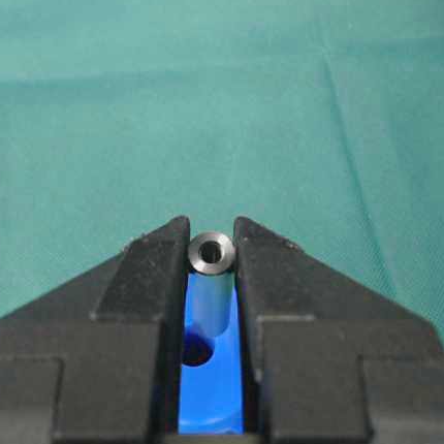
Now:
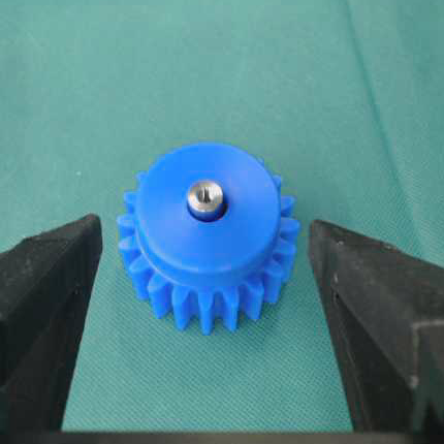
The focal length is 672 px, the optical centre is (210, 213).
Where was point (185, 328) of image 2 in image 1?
out of view
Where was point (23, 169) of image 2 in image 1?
[5, 289]
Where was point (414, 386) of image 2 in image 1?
on the gripper
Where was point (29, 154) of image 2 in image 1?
[11, 272]
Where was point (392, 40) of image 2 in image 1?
[385, 149]
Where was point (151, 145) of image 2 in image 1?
hidden
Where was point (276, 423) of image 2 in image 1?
out of view
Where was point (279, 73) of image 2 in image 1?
[270, 184]
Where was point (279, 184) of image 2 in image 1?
hidden
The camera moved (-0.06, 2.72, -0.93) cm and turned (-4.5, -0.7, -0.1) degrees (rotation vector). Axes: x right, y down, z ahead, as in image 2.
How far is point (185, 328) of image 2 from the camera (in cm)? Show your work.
Match in image 1: out of view, so can't triangulate
Depth: about 25.0 cm
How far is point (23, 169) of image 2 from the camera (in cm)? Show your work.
Match in image 1: (5, 289)
Lens distortion: small
Without the rotation = (5, 289) rotated by (4.5, 0.7, 0.1) degrees = (15, 235)
Shift in y = 235 - 169 = 66 px
Pixels from centre = 235 - 213 = 22 px
Depth = (focal length * move down - pixels from centre * move ahead) / shift = (672 * 2.72 - 22 * (-0.93)) / 66 = (1827.84 - (-20.46)) / 66 = 1848.3 / 66 = 28.0 cm
